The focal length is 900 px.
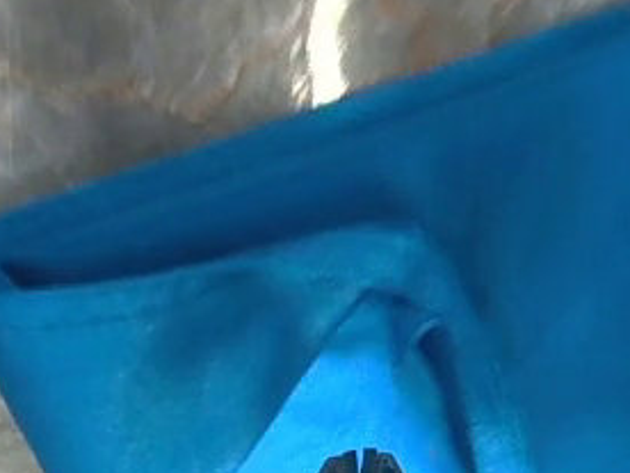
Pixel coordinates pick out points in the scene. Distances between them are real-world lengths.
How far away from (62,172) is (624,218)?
0.111 m

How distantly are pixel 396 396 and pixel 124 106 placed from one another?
0.244ft

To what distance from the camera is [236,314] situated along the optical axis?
0.519 feet

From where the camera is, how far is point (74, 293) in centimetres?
14.9

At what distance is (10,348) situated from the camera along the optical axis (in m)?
0.148

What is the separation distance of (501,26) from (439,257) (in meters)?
0.043

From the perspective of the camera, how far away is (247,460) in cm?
17.4

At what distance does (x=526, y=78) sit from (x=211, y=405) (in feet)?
0.273

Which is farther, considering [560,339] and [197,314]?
[560,339]

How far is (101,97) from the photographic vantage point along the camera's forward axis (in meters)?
0.154

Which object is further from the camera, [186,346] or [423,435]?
[423,435]

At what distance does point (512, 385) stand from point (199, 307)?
0.077m

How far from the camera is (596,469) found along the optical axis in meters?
0.212

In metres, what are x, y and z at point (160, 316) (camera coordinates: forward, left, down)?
(0.155, 0.026, 0.014)

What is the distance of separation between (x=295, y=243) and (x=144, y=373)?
35 millimetres

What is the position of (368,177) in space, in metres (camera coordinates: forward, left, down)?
(0.168, -0.010, -0.011)

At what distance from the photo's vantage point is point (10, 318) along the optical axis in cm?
14.6

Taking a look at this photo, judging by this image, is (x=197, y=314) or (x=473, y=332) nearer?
(x=197, y=314)

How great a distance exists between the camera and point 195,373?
16.0 cm

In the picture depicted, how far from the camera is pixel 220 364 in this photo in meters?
0.160

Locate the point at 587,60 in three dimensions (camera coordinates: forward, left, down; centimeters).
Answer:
(16.9, -5.1, -3.2)
